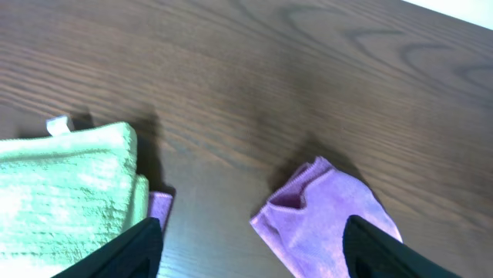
From the tips of the fingers, how far forward along the approach axis is the pink-purple cloth at [159, 199]? (in cm) Reply in plain English.
15.1 centimeters more.
how far left-right is the pink-purple cloth at [159, 199] relative to the hand
(in cm) Reply in plain English.
Looks like 9.9 centimeters to the left.
